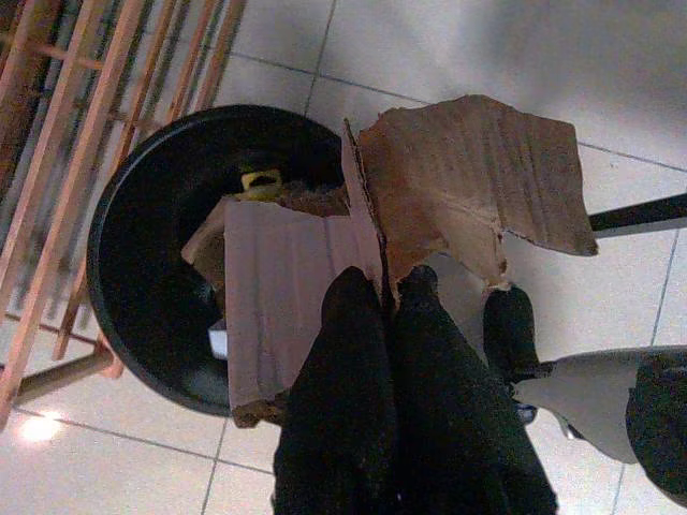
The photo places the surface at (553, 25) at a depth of 60.5 cm.
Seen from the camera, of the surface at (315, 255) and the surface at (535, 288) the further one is the surface at (535, 288).
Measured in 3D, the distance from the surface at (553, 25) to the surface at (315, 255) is 64.3 cm.
